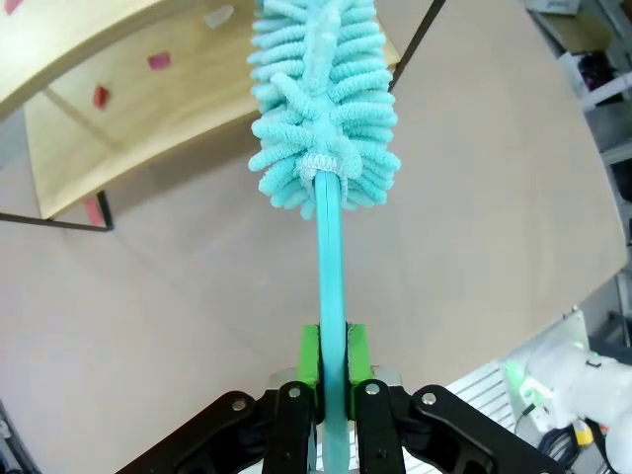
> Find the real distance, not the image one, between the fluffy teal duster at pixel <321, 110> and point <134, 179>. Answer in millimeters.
About 419 millimeters.
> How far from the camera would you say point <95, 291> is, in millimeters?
It's 444 millimeters away.
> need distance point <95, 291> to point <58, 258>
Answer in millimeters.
85 millimeters
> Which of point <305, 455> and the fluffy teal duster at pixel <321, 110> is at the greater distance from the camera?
the fluffy teal duster at pixel <321, 110>
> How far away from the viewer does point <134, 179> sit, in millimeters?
The depth is 453 millimeters.
